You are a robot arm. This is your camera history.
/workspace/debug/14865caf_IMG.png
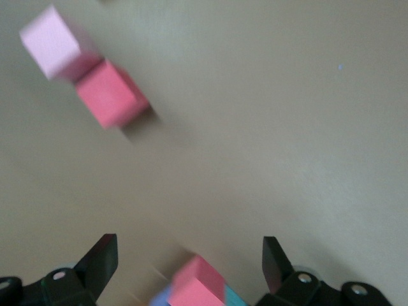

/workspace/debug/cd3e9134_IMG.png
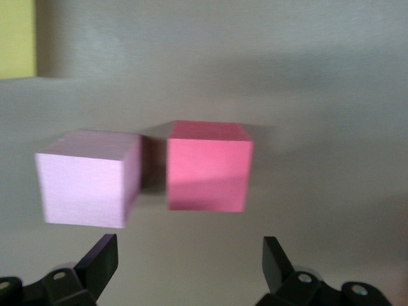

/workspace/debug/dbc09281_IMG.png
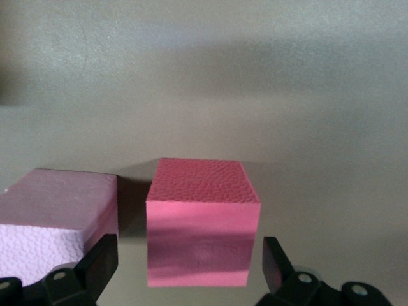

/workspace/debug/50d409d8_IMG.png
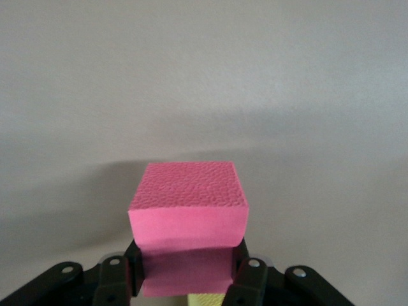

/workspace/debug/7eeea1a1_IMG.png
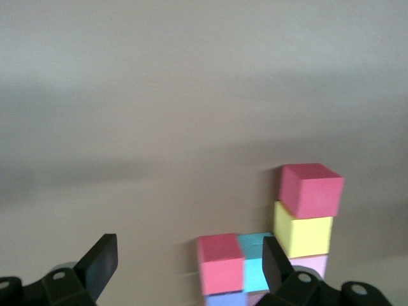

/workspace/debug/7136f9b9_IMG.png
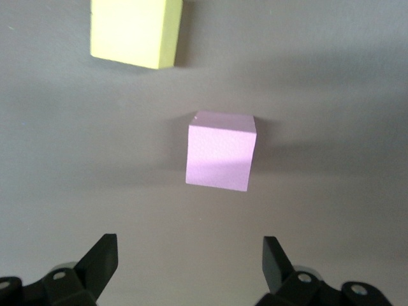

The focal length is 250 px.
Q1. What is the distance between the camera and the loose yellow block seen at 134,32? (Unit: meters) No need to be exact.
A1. 0.20 m.

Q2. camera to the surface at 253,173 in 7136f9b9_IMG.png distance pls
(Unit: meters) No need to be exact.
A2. 0.30 m.

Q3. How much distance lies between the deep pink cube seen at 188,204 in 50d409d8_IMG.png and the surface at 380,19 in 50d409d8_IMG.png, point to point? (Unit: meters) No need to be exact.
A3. 0.36 m.

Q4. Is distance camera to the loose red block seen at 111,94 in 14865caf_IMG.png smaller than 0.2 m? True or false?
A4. False.

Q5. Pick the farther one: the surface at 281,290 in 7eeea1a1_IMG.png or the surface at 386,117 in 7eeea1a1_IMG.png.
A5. The surface at 386,117 in 7eeea1a1_IMG.png.

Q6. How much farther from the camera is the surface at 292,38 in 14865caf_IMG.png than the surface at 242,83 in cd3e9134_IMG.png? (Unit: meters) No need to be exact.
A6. 0.13 m.

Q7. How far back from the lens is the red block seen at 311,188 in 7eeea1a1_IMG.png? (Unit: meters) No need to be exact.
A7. 0.32 m.

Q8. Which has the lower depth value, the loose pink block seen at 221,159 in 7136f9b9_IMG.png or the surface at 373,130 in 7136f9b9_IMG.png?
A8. The loose pink block seen at 221,159 in 7136f9b9_IMG.png.

